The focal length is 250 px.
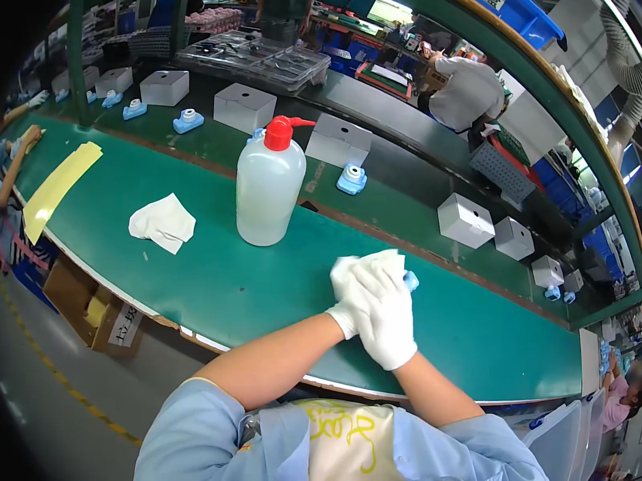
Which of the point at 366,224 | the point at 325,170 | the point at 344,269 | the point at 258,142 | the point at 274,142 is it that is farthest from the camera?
the point at 325,170

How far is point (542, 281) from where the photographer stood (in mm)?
669

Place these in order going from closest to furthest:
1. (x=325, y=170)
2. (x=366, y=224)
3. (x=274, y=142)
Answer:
(x=274, y=142)
(x=366, y=224)
(x=325, y=170)

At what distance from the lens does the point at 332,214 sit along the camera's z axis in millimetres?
515

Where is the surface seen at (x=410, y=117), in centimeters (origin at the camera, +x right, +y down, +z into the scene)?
(37.7, -55.5, 94.2)

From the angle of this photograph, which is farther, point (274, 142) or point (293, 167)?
point (293, 167)

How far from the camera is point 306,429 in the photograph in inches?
7.54

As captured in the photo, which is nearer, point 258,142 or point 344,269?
point 258,142

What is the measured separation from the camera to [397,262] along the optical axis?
35.7cm

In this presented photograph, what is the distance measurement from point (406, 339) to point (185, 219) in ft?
1.403

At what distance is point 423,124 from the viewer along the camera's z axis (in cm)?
92.4

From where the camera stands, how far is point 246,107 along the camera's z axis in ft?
1.677

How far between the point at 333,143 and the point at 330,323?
1.347 feet

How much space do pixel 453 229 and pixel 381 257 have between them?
1.084 feet

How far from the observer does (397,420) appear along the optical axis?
226 millimetres

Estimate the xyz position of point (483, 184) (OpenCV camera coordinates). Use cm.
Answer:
(61.5, -22.7, 78.4)

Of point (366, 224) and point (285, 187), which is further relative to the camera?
point (366, 224)

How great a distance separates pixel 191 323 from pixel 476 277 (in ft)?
2.133

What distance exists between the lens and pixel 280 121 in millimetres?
263

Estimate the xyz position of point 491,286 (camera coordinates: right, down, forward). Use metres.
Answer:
(0.465, 0.124, 0.550)

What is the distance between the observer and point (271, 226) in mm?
390

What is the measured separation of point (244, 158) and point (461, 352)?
0.556m

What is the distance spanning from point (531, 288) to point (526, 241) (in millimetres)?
187
